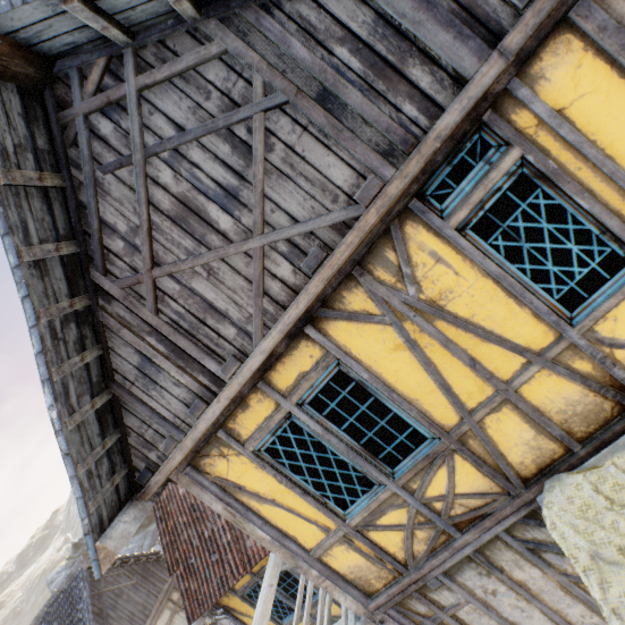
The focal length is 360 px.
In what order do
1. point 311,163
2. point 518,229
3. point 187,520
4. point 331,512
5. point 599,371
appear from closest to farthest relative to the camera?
point 311,163, point 518,229, point 599,371, point 331,512, point 187,520

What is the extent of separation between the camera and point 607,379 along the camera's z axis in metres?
3.27

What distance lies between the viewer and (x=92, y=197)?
3.08 m

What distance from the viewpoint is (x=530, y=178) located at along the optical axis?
9.50 feet

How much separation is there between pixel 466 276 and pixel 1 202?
364cm

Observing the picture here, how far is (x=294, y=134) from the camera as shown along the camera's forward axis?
278 centimetres

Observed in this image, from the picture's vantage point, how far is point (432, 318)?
3.31 meters

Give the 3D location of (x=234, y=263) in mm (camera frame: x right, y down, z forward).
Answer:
(-684, -423, 3130)

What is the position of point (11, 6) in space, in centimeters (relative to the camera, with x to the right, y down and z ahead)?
(-182, -185, 214)

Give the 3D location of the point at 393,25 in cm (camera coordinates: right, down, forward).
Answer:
(55, -197, 250)

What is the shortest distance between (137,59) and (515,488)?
5067mm

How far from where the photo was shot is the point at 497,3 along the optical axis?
2403 millimetres

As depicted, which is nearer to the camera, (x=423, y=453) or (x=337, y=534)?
(x=423, y=453)

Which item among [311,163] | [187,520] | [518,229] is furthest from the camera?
[187,520]

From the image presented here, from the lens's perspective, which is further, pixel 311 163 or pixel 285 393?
pixel 285 393

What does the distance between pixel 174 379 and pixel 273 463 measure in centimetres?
144

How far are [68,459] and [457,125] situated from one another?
4.16 meters

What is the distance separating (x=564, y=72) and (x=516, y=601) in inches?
205

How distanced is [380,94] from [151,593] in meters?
16.2

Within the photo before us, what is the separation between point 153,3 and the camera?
240 cm

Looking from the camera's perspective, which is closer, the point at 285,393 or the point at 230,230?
the point at 230,230

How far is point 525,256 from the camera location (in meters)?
3.06

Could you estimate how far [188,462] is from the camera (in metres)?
4.08
